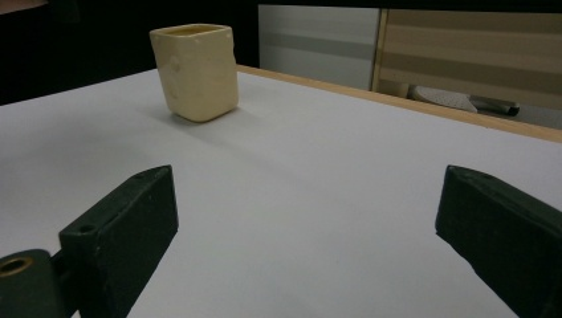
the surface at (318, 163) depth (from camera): 294 mm
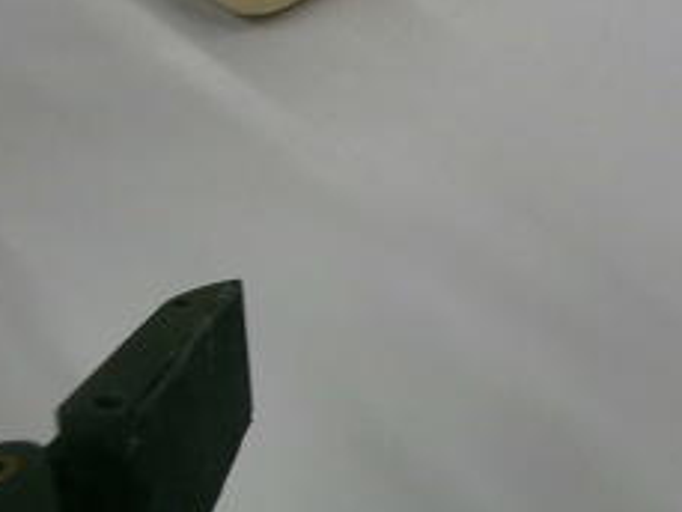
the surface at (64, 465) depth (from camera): 70 mm
